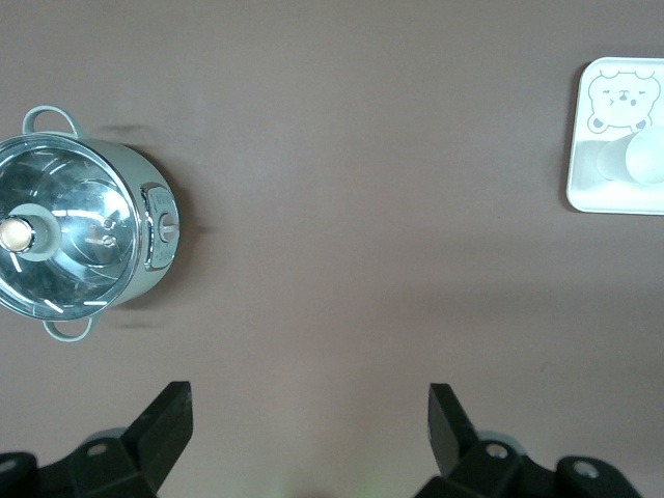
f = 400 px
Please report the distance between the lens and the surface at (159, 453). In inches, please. 4.9
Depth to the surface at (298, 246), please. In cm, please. 63.6
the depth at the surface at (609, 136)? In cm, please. 59.1
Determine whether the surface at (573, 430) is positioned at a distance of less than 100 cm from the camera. yes
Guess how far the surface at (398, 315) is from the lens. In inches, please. 25.5
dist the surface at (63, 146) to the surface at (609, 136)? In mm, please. 752
